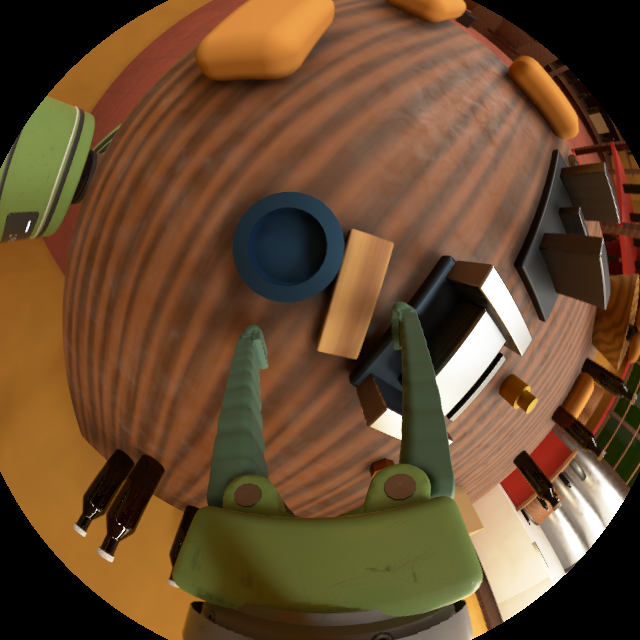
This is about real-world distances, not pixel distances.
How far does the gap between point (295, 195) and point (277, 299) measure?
10.2 cm

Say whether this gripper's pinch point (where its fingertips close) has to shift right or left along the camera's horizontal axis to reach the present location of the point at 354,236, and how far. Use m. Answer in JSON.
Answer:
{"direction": "right", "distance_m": 0.027}

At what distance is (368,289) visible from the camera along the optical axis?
220mm

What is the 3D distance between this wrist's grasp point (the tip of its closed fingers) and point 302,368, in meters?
0.067

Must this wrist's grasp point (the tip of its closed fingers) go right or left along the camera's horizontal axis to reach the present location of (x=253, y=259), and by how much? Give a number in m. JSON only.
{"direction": "left", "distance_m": 0.076}

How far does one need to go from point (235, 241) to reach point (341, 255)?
103 millimetres

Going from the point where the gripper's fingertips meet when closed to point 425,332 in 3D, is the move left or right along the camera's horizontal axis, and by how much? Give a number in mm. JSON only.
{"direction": "right", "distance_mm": 118}

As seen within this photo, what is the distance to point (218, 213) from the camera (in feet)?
0.675

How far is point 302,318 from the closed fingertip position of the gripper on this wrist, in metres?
0.034

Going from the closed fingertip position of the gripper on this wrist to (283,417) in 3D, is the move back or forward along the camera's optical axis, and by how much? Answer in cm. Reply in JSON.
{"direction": "forward", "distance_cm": 5.7}

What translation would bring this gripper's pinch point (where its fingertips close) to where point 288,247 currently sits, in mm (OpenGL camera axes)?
(-41, 88, 19)

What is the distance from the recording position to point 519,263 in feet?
0.707

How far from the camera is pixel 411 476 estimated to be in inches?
1.81

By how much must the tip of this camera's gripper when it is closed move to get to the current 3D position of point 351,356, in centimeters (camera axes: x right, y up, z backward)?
(2.9, -3.1, -1.0)

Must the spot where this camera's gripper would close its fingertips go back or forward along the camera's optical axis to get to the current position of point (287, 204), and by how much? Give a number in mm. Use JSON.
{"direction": "back", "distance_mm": 57}

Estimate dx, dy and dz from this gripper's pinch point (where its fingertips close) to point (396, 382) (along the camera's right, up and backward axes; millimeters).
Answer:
(90, -68, -19)

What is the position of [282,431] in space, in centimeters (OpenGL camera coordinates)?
(-5.9, -17.5, -29.9)

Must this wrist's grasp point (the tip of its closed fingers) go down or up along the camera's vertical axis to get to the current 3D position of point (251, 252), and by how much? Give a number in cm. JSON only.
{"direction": "up", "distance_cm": 8.0}

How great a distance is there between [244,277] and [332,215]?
0.336 ft

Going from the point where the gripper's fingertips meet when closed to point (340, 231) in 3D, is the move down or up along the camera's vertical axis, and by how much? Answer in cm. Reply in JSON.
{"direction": "up", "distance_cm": 9.4}
